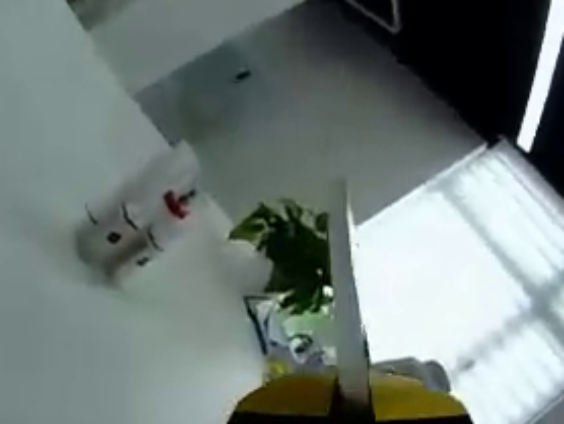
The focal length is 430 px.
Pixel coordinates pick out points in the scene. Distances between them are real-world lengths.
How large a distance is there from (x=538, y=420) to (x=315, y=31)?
11.924 feet

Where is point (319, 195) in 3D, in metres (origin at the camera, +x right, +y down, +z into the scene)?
(0.265, -0.114, 3.033)

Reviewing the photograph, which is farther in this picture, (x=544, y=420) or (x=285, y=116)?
(x=285, y=116)

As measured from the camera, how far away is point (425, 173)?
2.950 meters

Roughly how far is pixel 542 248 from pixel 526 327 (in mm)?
578

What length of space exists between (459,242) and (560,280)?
2.513 feet

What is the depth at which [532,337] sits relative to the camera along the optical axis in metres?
2.288

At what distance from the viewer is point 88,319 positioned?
0.426 m

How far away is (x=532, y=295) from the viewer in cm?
240.9

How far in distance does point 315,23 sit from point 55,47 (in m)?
3.445

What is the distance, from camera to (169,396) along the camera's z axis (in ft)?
1.597

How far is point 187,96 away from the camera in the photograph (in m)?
3.660

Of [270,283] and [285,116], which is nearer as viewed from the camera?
[270,283]

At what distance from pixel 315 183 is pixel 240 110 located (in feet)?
3.123

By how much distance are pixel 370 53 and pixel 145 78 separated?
6.298ft

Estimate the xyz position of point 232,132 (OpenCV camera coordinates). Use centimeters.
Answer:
(-40.6, -62.6, 339.6)

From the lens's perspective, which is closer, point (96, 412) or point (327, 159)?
point (96, 412)

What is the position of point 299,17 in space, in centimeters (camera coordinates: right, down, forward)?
(12.8, -187.3, 384.9)

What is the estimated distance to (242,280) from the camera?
1406 millimetres

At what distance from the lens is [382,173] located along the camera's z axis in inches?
118.75

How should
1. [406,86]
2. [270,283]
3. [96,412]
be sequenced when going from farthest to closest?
[406,86] → [270,283] → [96,412]

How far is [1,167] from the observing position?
397 millimetres

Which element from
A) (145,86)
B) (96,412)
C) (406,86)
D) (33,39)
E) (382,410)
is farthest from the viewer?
(406,86)
